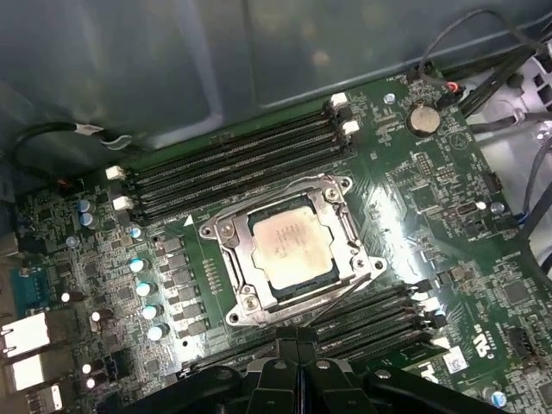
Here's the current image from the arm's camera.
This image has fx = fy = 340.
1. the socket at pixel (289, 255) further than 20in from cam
No
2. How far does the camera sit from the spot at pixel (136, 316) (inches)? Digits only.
8.2
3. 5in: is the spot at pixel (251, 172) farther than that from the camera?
Yes
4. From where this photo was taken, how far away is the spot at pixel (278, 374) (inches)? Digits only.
4.2
